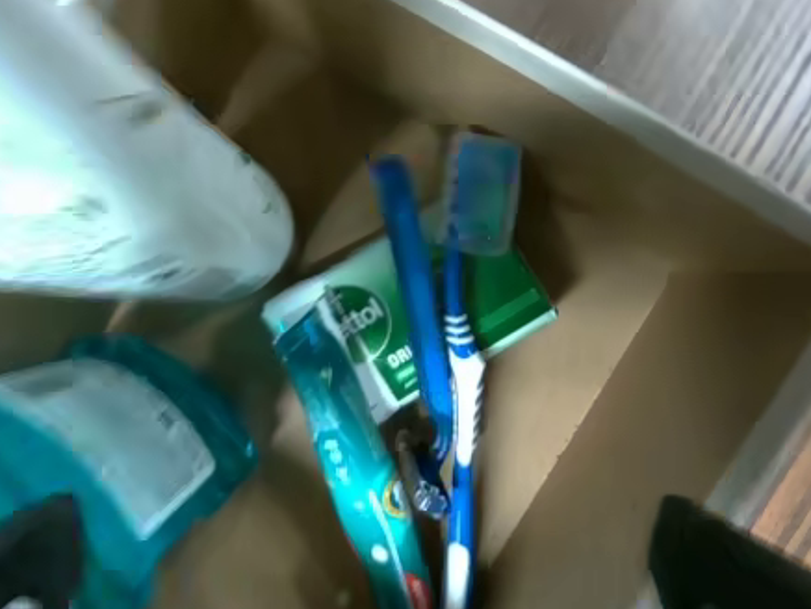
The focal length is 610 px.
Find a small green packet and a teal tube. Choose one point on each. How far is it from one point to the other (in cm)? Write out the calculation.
Small green packet: at (509, 305), depth ≈ 20.1 cm
Teal tube: at (355, 468), depth ≈ 19.7 cm
Difference in the image plane ≈ 7.4 cm
Depth difference = 20.1 − 19.7 = 0.4 cm
Straight-line distance = √(difference in the image plane² + depth difference²) = √(7.4² + 0.4²) = 7.4 cm
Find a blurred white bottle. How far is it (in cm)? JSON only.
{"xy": [17, 160], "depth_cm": 7.2}
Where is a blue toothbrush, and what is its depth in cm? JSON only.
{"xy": [464, 388], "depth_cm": 19.7}
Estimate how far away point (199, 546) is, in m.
0.245
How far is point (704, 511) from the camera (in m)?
0.084
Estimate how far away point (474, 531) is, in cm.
23.5
